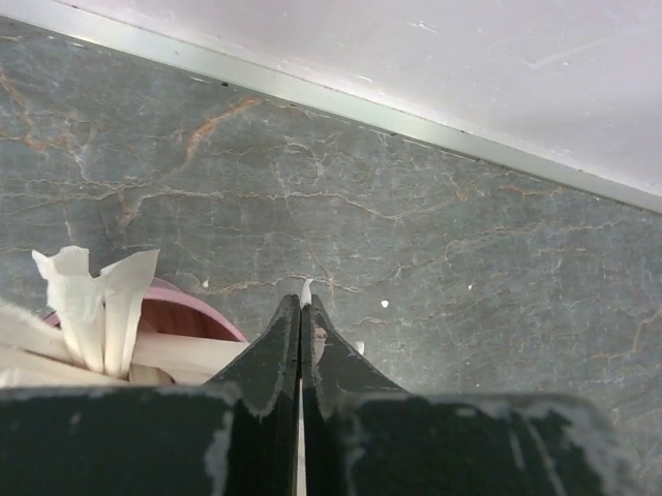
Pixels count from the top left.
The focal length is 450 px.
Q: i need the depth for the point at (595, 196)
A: 52.6cm
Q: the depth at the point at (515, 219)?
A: 47.0cm
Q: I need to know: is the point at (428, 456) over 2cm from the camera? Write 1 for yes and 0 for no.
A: 1
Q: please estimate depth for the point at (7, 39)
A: 27.6cm
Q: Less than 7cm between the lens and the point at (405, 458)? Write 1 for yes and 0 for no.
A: 1
